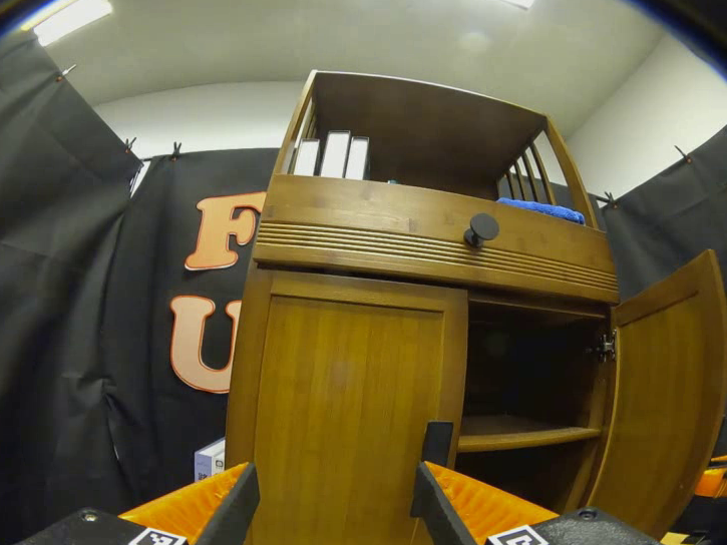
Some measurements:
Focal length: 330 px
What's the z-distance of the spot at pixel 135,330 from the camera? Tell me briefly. Its depth is about 818mm.
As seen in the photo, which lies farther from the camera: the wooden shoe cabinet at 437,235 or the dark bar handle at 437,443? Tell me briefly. The wooden shoe cabinet.
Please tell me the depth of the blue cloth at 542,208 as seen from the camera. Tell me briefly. Around 486mm.
